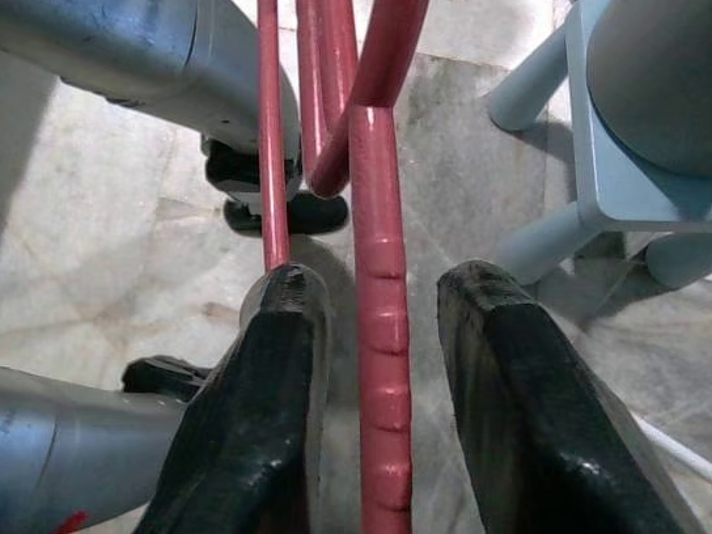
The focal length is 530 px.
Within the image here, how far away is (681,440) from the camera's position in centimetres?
79.8

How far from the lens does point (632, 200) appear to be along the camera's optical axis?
0.57 m

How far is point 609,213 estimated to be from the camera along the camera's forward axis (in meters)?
0.57

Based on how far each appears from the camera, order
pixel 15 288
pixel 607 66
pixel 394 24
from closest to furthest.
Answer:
1. pixel 394 24
2. pixel 607 66
3. pixel 15 288

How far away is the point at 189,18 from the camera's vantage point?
281 millimetres

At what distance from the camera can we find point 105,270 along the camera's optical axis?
0.78 metres

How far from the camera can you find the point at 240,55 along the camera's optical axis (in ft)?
1.07

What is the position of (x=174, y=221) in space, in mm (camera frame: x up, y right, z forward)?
(68, -275, 793)

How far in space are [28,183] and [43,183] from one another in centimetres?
2.5

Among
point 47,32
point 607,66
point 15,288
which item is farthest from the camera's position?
point 15,288

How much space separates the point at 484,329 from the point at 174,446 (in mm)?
44

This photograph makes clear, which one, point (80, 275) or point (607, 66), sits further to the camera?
point (80, 275)

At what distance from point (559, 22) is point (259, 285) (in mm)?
985

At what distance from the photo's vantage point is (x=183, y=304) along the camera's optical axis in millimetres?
772

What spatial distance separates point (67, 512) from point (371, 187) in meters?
0.29

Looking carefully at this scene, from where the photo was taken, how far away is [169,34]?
0.894 feet

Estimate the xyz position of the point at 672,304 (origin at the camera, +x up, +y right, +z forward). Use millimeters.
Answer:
(-58, 490, 830)

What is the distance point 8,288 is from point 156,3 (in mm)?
686

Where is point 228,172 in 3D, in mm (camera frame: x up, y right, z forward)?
(84, -113, 462)

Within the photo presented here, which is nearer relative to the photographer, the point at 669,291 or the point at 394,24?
the point at 394,24

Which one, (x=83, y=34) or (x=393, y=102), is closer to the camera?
(x=393, y=102)

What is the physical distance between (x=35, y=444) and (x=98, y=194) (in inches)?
24.64

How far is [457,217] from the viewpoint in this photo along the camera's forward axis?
2.712 feet
